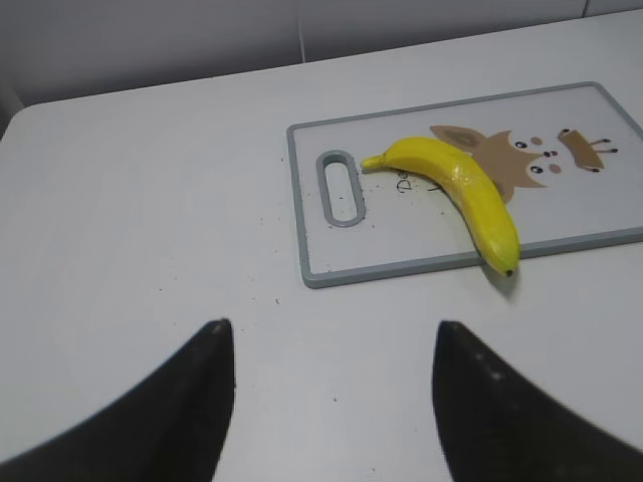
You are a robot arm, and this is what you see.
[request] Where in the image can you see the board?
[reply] column 403, row 266
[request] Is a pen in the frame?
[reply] no
